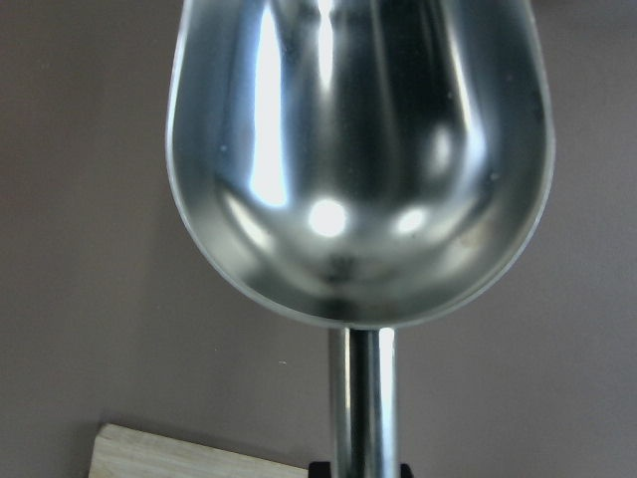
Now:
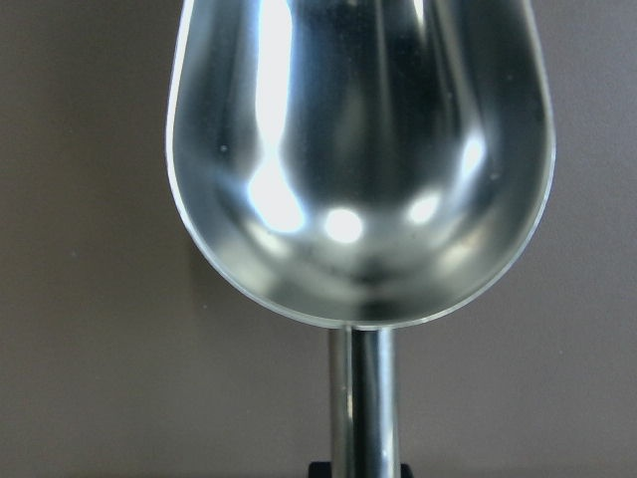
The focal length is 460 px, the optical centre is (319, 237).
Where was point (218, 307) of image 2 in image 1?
[220, 351]
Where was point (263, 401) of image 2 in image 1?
[228, 403]
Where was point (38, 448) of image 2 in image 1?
[102, 394]
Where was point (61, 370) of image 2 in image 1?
[128, 359]
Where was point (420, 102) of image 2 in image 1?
moved
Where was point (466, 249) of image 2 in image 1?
moved
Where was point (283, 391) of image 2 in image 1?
[239, 401]
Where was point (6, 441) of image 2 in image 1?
[86, 386]
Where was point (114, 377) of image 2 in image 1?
[155, 370]
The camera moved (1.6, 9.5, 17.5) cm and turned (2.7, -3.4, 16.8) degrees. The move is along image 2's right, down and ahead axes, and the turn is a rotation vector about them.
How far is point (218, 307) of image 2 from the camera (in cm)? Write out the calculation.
Match in image 1: (220, 351)
Lens distortion: small
With the camera's turn undone = (220, 351) rotated by (-2.7, 3.4, -16.8) degrees = (287, 393)
Disparity in y = 393 - 307 = 86 px
Pixels from centre = 393 - 237 = 156 px
Depth = (focal length × move down - pixels from centre × move ahead) / disparity = (460 × 9.5 - 156 × 17.5) / 86 = (4370 - 2730) / 86 = 1640 / 86 = 19.1 cm
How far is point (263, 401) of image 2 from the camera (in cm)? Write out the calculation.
Match in image 1: (228, 403)
Lens distortion: small
With the camera's turn undone = (228, 403) rotated by (-2.7, 3.4, -16.8) degrees = (310, 442)
Disparity in x = 310 - 263 = 47 px
Pixels from centre = 310 - 319 = -9 px
Depth = (focal length × move right - pixels from centre × move ahead) / disparity = (460 × 1.6 - (-9) × 17.5) / 47 = (736 - (-157.5)) / 47 = 893.5 / 47 = 19.0 cm
